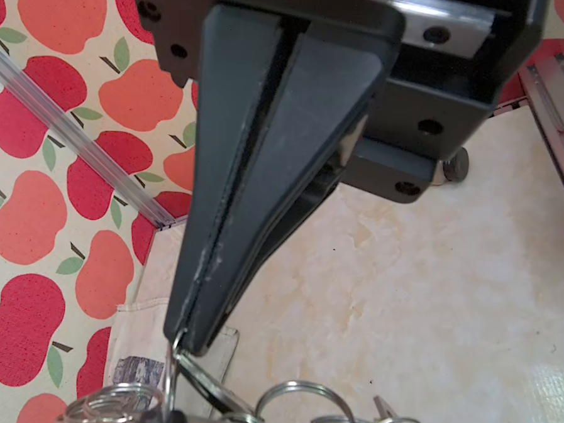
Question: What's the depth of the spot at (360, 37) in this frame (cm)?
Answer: The spot at (360, 37) sits about 10.5 centimetres away.

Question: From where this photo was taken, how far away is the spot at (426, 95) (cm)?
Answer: I'd say 12.8 centimetres.

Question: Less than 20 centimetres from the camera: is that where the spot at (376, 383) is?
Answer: No

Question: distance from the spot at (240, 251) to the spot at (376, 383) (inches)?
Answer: Looks like 19.4 inches.

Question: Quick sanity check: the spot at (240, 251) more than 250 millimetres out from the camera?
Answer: No

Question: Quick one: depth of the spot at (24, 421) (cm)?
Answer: Somewhere near 64.0 centimetres.

